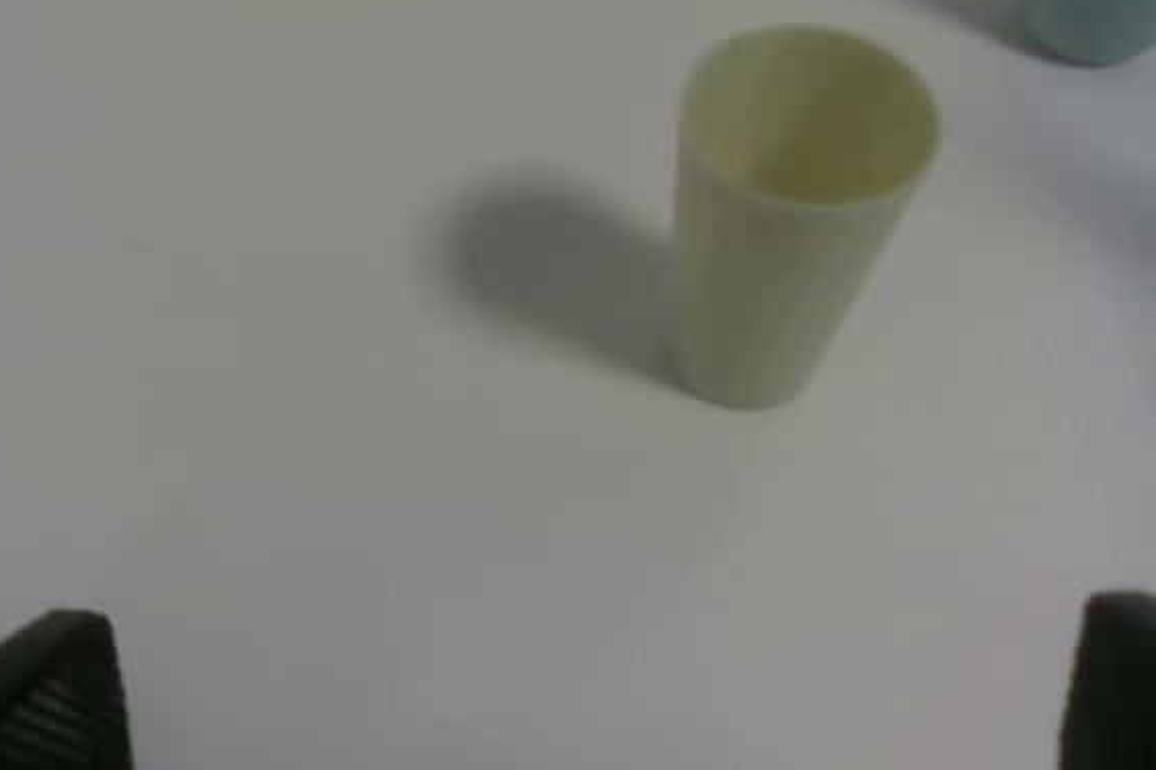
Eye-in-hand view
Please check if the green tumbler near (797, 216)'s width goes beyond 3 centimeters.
yep
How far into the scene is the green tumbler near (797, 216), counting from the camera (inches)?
11.5
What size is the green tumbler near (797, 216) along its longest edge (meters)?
0.104
